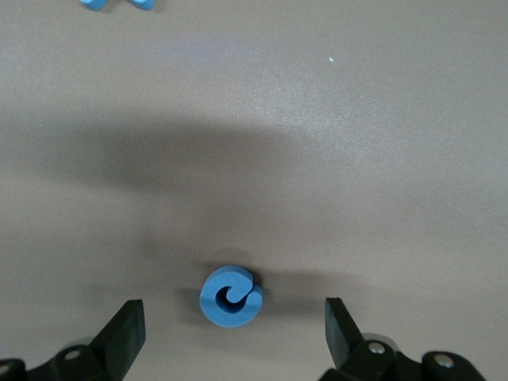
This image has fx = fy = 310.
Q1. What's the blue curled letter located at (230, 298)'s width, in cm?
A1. 3.1 cm.

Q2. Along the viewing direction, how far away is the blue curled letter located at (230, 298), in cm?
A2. 15.9 cm.

